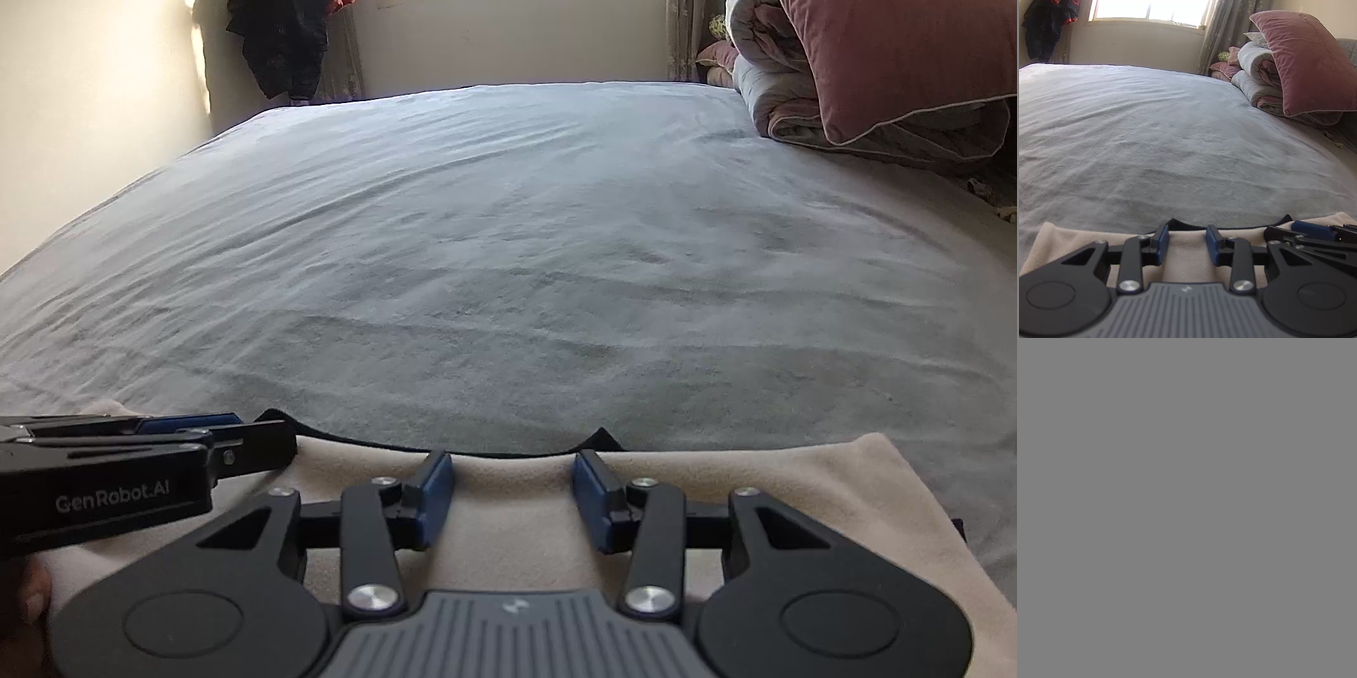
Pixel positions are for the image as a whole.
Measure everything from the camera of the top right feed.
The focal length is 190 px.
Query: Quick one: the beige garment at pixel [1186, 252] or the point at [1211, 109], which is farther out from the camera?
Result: The point at [1211, 109]
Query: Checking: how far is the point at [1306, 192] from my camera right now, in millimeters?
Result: 283mm
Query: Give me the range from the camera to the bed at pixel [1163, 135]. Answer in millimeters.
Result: 331mm
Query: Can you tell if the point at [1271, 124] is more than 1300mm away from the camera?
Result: Nope
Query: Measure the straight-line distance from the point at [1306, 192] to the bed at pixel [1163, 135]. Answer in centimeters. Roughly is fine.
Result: 27cm
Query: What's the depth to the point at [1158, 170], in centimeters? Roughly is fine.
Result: 25cm
